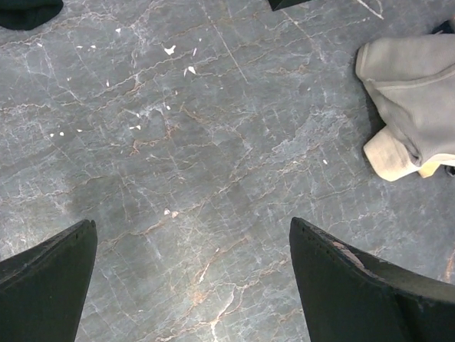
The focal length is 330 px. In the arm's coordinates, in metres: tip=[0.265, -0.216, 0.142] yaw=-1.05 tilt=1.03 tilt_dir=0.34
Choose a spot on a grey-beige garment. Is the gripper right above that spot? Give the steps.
Grey-beige garment: at (438, 78)
Going straight down, the gripper lands at: (146, 227)
Error right in the image ≈ 0.276 m
Error up in the image ≈ 0.143 m
Image right, in the arm's axes = (cos(yaw), sin(yaw)) = (cos(-1.05), sin(-1.05)) = (0.498, -0.867)
Image up, in the arm's axes = (-sin(yaw), cos(yaw)) = (0.867, 0.498)
Move = error right × image right + error up × image up = 0.276 × (0.498, -0.867) + 0.143 × (0.867, 0.498) = (0.261, -0.168) m
Goal = tip + move = (0.265, -0.216) + (0.261, -0.168) = (0.526, -0.384) m
Length of the move = √(0.261² + (-0.168)²) = 0.310 m
Lined up (within 0.02 m)? 0.310 ≥ 0.02, so no
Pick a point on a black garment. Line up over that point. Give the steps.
Black garment: at (18, 14)
Going straight down, the gripper lands at: (146, 227)
Error right in the image ≈ -0.102 m
Error up in the image ≈ 0.159 m
Image right, in the arm's axes = (cos(yaw), sin(yaw)) = (cos(-1.05), sin(-1.05)) = (0.498, -0.867)
Image up, in the arm's axes = (-sin(yaw), cos(yaw)) = (0.867, 0.498)
Move = error right × image right + error up × image up = -0.102 × (0.498, -0.867) + 0.159 × (0.867, 0.498) = (0.087, 0.168) m
Goal = tip + move = (0.265, -0.216) + (0.087, 0.168) = (0.352, -0.048) m
Length of the move = √(0.087² + 0.168²) = 0.189 m
Lined up before the move (within 0.02 m)? 0.189 ≥ 0.02, so no
